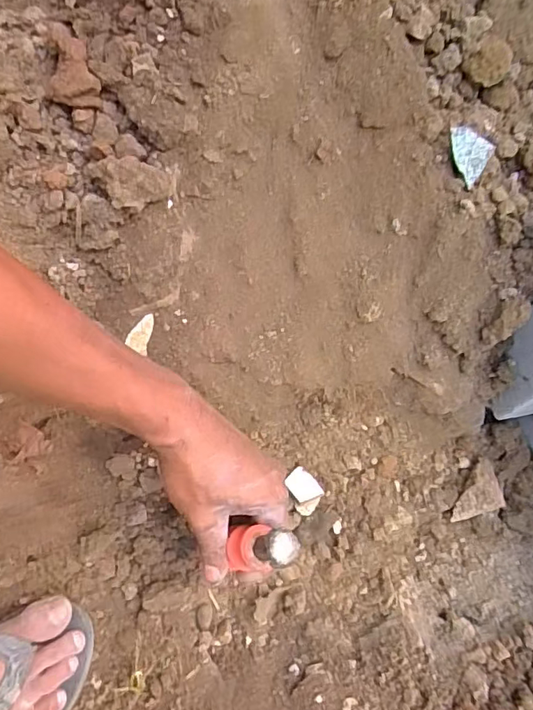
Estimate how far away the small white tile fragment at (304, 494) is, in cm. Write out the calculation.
Opposite edges: (287, 476), (317, 506)
Actual size ≈ 4.1 cm
Apparent size = √((317 − 287)² + (506 − 476)²) = 42 px
Focal length ≈ 530 px
Depth = focal length × actual size ÷ apparent size = 530 × 4.1 ÷ 42 = 51.7 cm
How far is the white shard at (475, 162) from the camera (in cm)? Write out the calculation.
Opposite edges: (468, 127), (468, 190)
Actual size ≈ 5.0 cm
Apparent size = 190 − 127 = 63 px
Depth = focal length × actual size ÷ apparent size = 530 × 5.0 ÷ 63 = 42.1 cm
